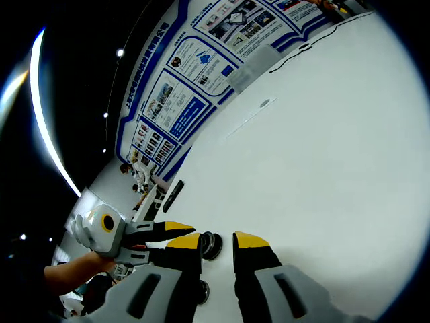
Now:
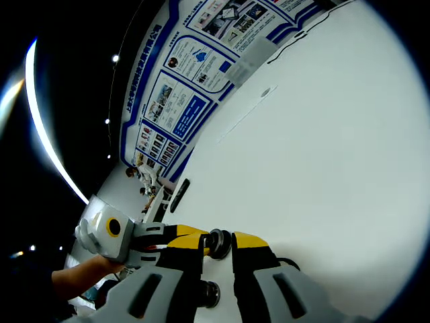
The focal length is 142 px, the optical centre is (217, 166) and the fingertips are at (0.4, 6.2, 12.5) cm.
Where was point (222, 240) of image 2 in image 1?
[213, 242]
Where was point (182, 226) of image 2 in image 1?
[170, 222]
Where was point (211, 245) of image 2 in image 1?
[203, 247]
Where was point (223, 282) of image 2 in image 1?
[215, 281]
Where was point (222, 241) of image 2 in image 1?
[213, 244]
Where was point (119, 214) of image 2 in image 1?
[112, 211]
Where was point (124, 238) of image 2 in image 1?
[116, 234]
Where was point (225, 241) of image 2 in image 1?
[216, 244]
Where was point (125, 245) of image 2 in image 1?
[117, 241]
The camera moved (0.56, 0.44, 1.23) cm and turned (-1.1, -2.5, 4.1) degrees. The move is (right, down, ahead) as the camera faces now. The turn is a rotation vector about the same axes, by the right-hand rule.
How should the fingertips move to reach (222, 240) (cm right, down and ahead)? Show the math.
Same point in image 1: (213, 242)
Lens distortion: small
Corrected for the turn = (213, 242) rotated by (1.1, 2.5, -4.1) degrees = (224, 238)
Disparity in x = 224 - 222 = 2 px, too small to triangulate
Depth: about 16.7 cm
Right of the camera: about 0.6 cm
Down from the camera: about 9.6 cm
Offset = (right, down, depth) - fingertips = (0.6, 9.6, 16.7) - (0.4, 6.2, 12.5) = (0.2, 3.4, 4.2) cm
If I closed now, would that point be between the fingertips? no
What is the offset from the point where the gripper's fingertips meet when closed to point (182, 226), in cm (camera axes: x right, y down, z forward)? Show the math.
Same point in image 1: (170, 222)
Lens distortion: small
Corrected for the turn = (170, 222) rotated by (1.1, 2.5, -4.1) degrees = (181, 221)
Disparity in y = 221 - 226 = -5 px, too small to triangulate
Depth: about 19.3 cm
Right of the camera: about -5.2 cm
Down from the camera: about 8.8 cm
Offset = (right, down, depth) - fingertips = (-5.2, 8.8, 19.3) - (0.4, 6.2, 12.5) = (-5.6, 2.6, 6.8) cm
If I closed now, would that point be between the fingertips? no
